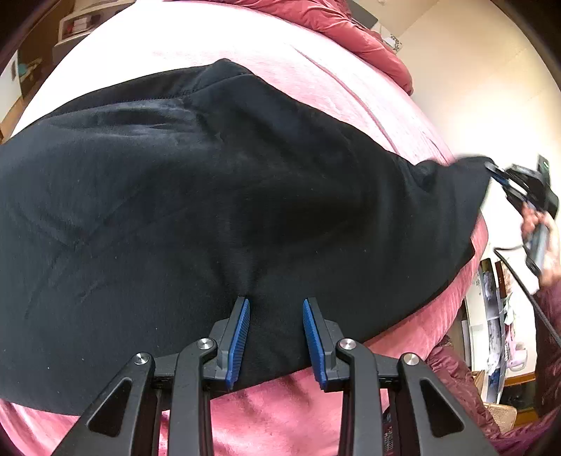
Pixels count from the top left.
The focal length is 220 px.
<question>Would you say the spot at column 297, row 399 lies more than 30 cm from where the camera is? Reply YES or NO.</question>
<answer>NO</answer>
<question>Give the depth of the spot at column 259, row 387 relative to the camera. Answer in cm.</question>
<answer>11.5 cm</answer>
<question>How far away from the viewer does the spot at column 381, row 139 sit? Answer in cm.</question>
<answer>30.2 cm</answer>
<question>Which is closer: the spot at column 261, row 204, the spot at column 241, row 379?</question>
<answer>the spot at column 241, row 379</answer>
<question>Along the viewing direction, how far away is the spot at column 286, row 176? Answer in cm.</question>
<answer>16.0 cm</answer>
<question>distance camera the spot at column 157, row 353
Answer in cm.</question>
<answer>10.0 cm</answer>
